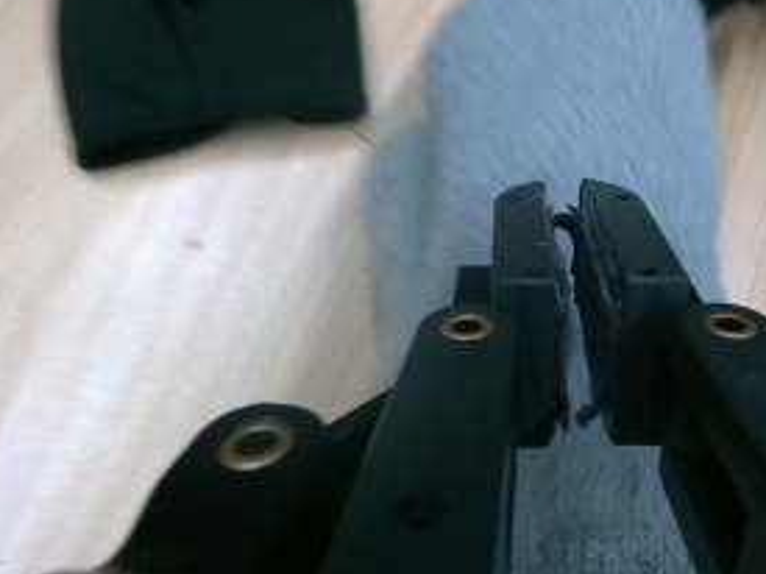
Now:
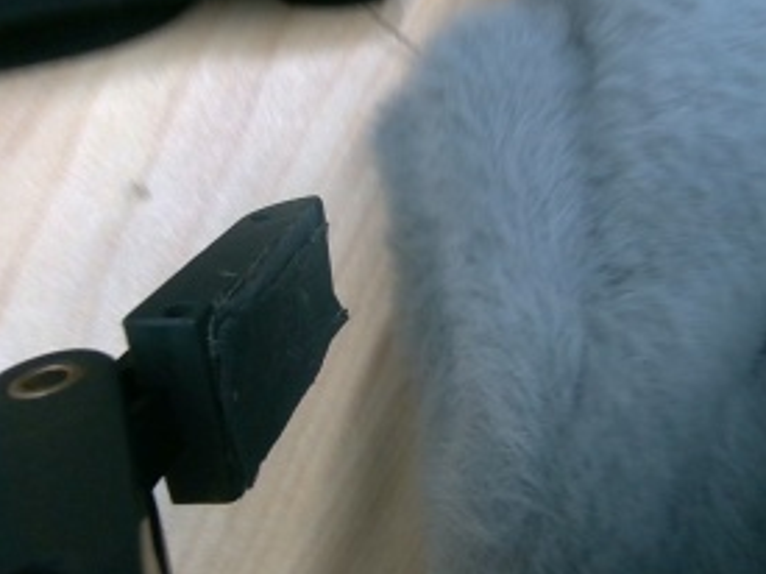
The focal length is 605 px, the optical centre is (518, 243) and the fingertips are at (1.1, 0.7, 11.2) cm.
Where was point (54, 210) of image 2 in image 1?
[140, 257]
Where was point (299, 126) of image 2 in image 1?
[303, 201]
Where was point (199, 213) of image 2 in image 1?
[234, 258]
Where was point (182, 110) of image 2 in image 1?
[226, 192]
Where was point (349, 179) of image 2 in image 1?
[334, 235]
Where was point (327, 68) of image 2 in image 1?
[322, 164]
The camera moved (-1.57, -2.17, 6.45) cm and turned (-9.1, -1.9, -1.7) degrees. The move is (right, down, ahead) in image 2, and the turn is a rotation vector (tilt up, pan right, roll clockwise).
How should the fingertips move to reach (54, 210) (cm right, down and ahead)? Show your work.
Same point in image 1: (140, 257)
Lens distortion: small
Without the rotation = (140, 257) rotated by (9.1, 1.9, 1.7) degrees = (165, 150)
Parallax in x = 165 - 54 = 111 px
Pixels from centre = 165 - 518 = -353 px
Depth = (focal length * move right - pixels from centre * move ahead) / parallax = (605 * (-1.57) - (-353) * 6.45) / 111 = (-949.85 - (-2276.85)) / 111 = 1327 / 111 = 12.0 cm
Right of the camera = (x - centre x) * depth / focal length = (54 - 518) * 12.0 / 605 = -9.2 cm
Down from the camera = (y - centre y) * depth / focal length = (210 - 243) * 12.0 / 605 = -0.7 cm
From the fingertips = (right, down, depth) - fingertips = (-9.2, -0.7, 12.0) - (1.1, 0.7, 11.2) = (-10.3, -1.4, 0.8) cm
Between the fingers? no
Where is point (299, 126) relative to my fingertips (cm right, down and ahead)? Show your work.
Same point in image 1: (303, 201)
Lens distortion: small
Without the rotation = (303, 201) rotated by (9.1, 1.9, 1.7) degrees = (323, 97)
Parallax in y = 97 - 126 = -29 px
Pixels from centre = 97 - 243 = -146 px
Depth = (focal length * move down - pixels from centre * move ahead) / parallax = (605 * (-2.17) - (-146) * 6.45) / (-29) = (-1312.85 - (-941.7)) / (-29) = -371.15 / (-29) = 12.8 cm
Right of the camera = (x - centre x) * depth / focal length = (299 - 518) * 12.8 / 605 = -4.6 cm
Down from the camera = (y - centre y) * depth / focal length = (126 - 243) * 12.8 / 605 = -2.5 cm
From the fingertips = (right, down, depth) - fingertips = (-4.6, -2.5, 12.8) - (1.1, 0.7, 11.2) = (-5.7, -3.2, 1.6) cm
Between the fingers? no
